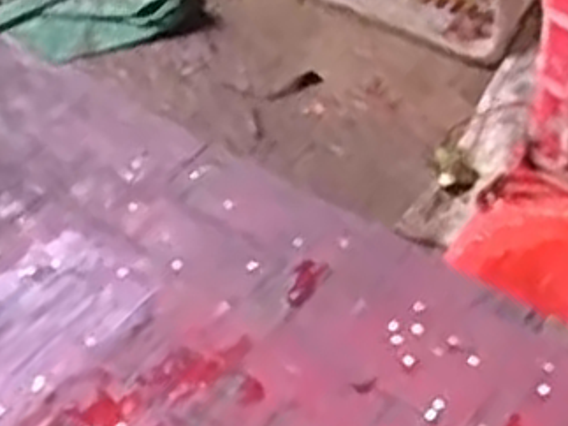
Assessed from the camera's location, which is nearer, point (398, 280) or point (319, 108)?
point (398, 280)

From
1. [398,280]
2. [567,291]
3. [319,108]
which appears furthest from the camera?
[319,108]

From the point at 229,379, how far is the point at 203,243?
8.1 centimetres

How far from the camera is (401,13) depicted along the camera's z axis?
4.124ft

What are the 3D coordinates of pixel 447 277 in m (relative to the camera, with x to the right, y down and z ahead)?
(0.079, 0.031, 0.606)

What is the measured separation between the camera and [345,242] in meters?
0.63

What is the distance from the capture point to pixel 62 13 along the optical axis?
4.187ft

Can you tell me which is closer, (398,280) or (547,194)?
(398,280)

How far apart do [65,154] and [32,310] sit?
10.4 cm

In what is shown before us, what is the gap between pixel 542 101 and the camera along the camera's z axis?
1.09m

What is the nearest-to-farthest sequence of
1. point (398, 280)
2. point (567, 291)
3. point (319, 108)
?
1. point (398, 280)
2. point (567, 291)
3. point (319, 108)

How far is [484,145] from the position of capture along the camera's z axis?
113.9 centimetres

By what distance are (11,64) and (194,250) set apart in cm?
18.1

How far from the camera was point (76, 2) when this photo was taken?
1288mm

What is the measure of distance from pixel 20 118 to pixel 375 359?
25.0cm

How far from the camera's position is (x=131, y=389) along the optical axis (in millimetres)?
580

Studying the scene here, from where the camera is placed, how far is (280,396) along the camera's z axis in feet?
1.88

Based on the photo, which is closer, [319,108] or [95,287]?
[95,287]

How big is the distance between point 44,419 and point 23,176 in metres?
0.15

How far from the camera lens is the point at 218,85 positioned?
121.0 centimetres

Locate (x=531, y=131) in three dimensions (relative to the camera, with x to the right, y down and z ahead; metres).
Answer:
(0.222, -0.073, 1.110)

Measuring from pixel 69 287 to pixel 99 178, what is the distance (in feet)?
0.24

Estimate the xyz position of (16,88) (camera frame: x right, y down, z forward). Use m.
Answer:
(-0.148, -0.070, 0.716)
